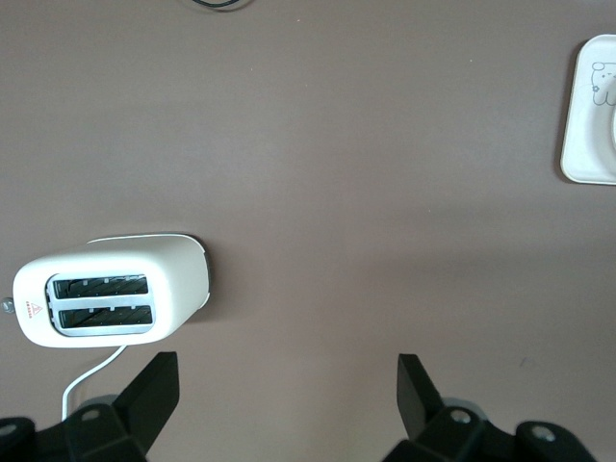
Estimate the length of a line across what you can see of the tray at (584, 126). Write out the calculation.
True size ≈ 21.5 cm
Opposite edges: (588, 41), (588, 183)
Apparent size = 183 - 41 = 142 px
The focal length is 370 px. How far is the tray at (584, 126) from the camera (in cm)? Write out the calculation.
Distance = focal length × true size / apparent size = 370 × 21.5 / 142 = 56.0 cm
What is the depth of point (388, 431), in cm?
66.9
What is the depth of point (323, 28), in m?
0.581
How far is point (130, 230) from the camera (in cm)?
63.6
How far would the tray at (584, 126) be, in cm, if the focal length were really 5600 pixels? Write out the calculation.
Distance = focal length × true size / apparent size = 5600 × 21.5 / 142 = 847.9 cm
